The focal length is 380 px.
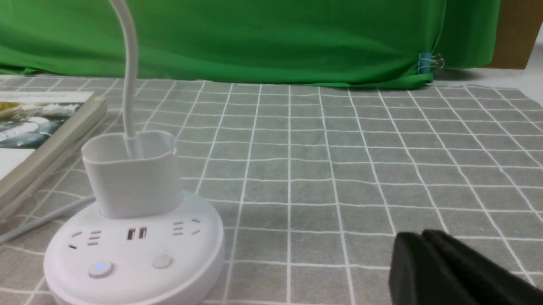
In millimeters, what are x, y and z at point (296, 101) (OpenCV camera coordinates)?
(26, -91, 602)

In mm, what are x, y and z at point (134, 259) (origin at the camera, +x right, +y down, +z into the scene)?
(-107, 74, 286)

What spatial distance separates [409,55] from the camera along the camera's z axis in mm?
625

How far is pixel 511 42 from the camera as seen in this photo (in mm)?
703

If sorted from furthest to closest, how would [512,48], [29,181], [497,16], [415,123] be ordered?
[512,48] > [497,16] > [415,123] > [29,181]

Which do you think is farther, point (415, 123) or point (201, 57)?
point (201, 57)

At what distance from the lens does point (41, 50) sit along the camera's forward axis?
0.654 meters

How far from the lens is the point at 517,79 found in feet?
2.286

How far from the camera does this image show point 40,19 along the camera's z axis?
2.068 feet

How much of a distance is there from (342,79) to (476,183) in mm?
295

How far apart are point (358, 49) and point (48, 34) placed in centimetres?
50.8

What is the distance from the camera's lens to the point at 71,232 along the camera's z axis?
0.309 m

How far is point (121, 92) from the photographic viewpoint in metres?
0.615

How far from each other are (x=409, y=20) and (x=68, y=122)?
1.638 ft

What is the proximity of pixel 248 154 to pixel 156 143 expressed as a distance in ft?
0.522

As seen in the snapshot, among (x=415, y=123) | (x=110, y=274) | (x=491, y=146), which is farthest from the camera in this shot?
(x=415, y=123)

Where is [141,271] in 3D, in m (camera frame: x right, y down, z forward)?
(-0.099, 0.080, 0.277)

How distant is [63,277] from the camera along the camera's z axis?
0.893 ft

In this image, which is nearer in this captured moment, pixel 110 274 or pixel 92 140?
pixel 110 274

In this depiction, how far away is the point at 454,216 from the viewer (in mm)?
376

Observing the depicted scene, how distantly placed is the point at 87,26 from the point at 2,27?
0.455 ft

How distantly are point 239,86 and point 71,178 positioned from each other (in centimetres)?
31.5

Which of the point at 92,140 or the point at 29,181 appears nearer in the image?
the point at 92,140
